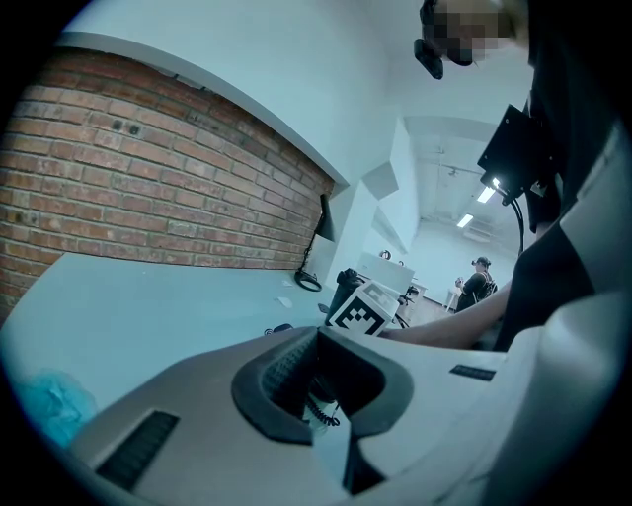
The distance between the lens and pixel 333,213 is 1004 mm.
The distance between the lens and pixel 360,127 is 823 mm.
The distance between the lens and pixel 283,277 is 802 mm.
